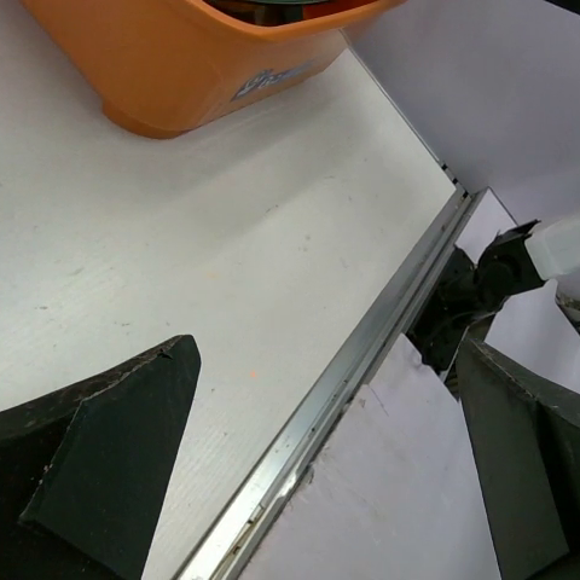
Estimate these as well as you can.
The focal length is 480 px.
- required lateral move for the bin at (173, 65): left
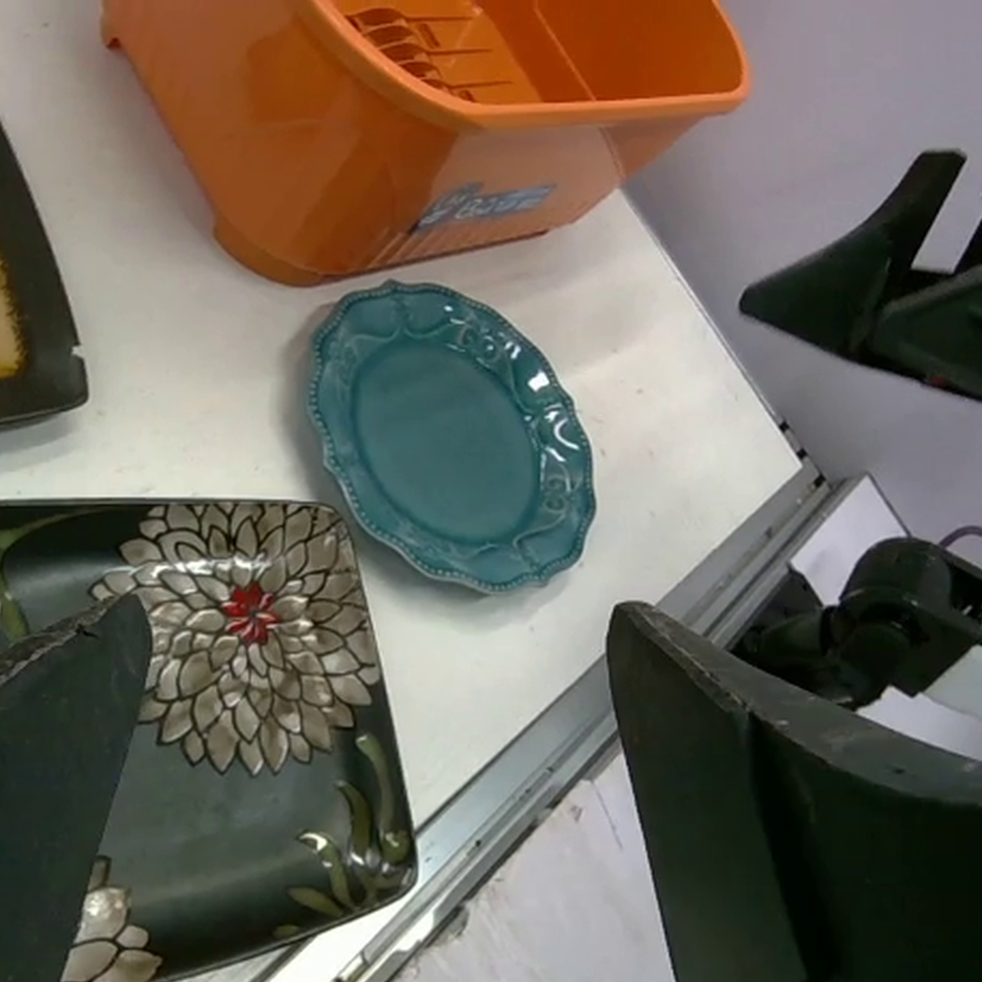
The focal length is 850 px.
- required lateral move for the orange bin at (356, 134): left
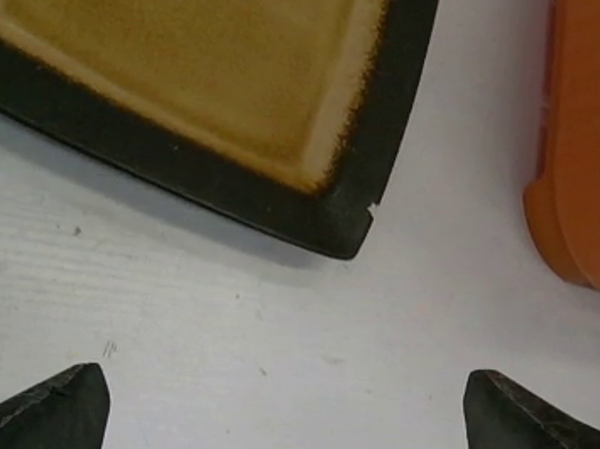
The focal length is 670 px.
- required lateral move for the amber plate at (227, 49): left
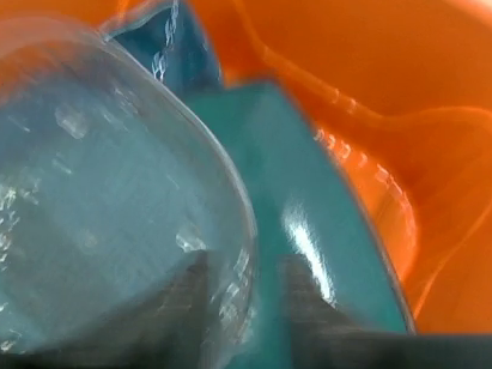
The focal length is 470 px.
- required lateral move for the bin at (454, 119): right
